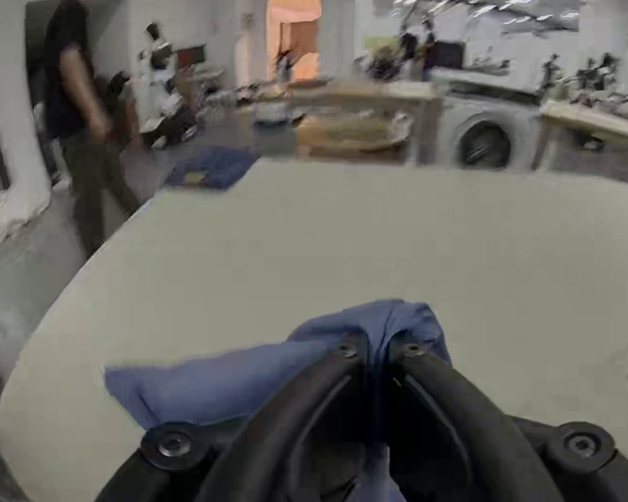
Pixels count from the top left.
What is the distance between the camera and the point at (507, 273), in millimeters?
462 millimeters.

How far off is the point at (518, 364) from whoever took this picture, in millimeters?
319 millimeters.

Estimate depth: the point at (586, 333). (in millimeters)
313 millimeters.

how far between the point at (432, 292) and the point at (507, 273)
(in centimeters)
17.3 centimeters.

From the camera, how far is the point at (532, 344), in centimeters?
33.7 centimeters.

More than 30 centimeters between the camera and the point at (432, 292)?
Yes.

